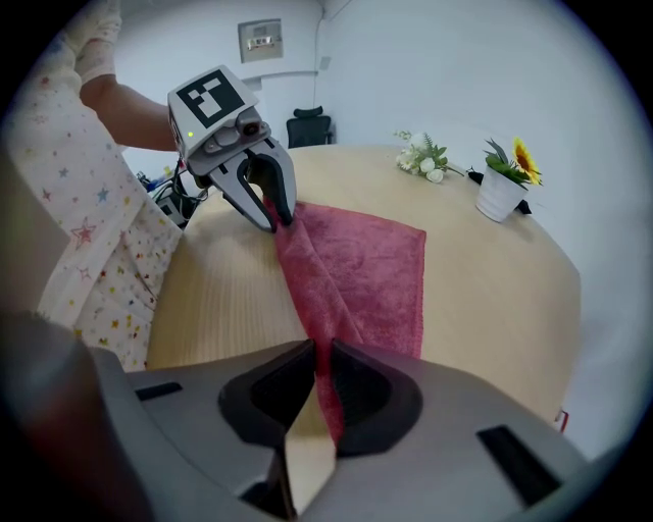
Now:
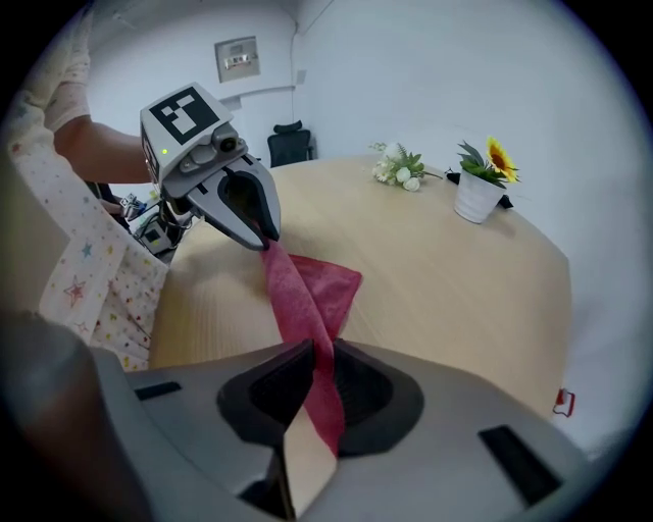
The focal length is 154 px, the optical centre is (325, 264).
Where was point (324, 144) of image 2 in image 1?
[344, 131]
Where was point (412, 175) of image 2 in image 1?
[436, 167]
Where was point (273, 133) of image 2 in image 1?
[293, 116]
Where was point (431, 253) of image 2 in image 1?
[452, 245]
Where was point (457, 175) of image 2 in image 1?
[479, 175]
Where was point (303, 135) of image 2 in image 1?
[323, 120]
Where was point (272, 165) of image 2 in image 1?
[290, 146]
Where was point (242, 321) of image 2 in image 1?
[255, 294]
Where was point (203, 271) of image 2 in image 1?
[217, 243]
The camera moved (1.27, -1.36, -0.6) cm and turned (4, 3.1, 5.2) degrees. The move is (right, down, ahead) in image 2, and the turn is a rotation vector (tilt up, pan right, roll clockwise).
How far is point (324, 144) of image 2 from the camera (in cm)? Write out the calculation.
Same point in image 1: (344, 131)
Lens distortion: too large to triangulate
Depth by eye ≈ 141.2 cm
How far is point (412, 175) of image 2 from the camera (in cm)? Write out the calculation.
Same point in image 1: (436, 167)
Lens distortion: too large to triangulate
Depth by eye ≈ 35.7 cm
